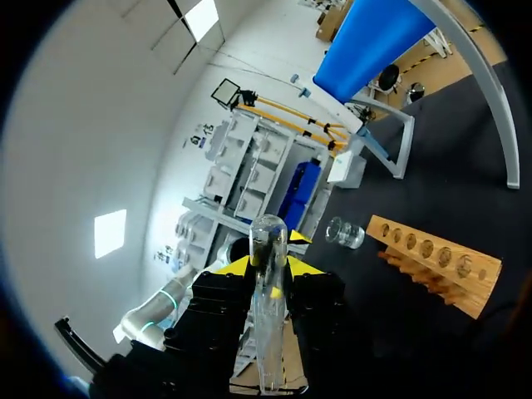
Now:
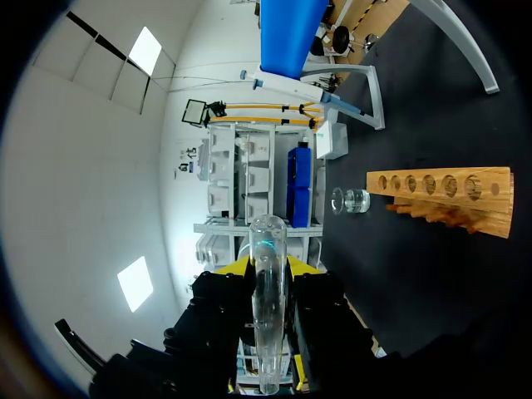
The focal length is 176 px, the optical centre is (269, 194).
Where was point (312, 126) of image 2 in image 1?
[330, 148]
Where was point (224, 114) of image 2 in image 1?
[252, 104]
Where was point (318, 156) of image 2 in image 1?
[329, 180]
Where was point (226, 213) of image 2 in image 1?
[219, 198]
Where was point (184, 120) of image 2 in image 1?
[213, 95]
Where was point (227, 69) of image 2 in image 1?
[271, 64]
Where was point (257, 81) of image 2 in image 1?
[305, 90]
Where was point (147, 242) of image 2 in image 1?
[133, 200]
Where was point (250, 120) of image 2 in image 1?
[275, 120]
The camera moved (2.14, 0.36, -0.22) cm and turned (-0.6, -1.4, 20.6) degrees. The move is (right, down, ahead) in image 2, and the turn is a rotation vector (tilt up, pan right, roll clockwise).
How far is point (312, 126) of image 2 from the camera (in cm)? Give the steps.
In image 1: (330, 148)
Lens distortion: small
Without the rotation = (330, 148) rotated by (0.6, 1.4, -20.6) degrees = (314, 126)
Disparity in x = 314 - 312 = 2 px, too small to triangulate
Depth: about 164.9 cm
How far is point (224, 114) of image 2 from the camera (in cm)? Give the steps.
In image 1: (252, 104)
Lens distortion: too large to triangulate
Depth: about 195.0 cm
